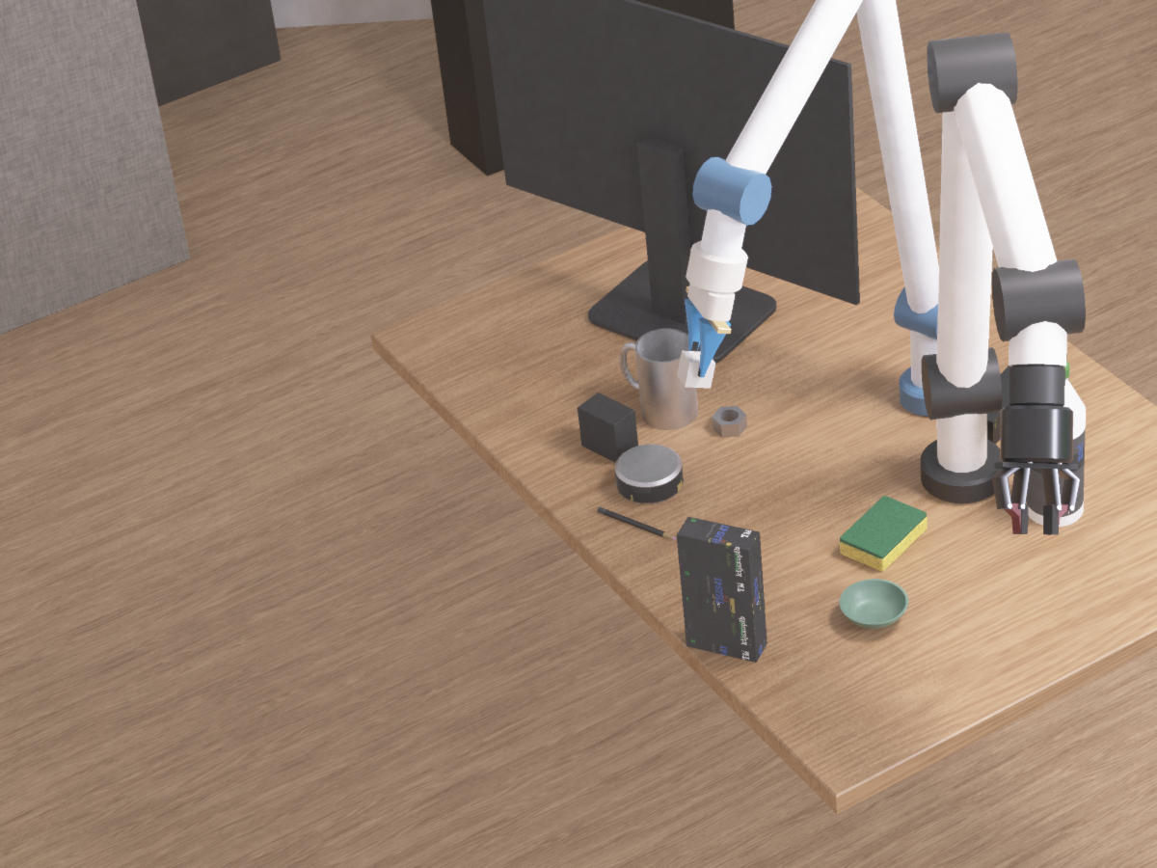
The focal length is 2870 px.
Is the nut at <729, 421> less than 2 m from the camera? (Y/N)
N
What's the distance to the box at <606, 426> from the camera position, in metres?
approx. 3.64 m
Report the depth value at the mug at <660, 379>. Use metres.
approx. 3.66 m
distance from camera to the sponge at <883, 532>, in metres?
approx. 3.47 m
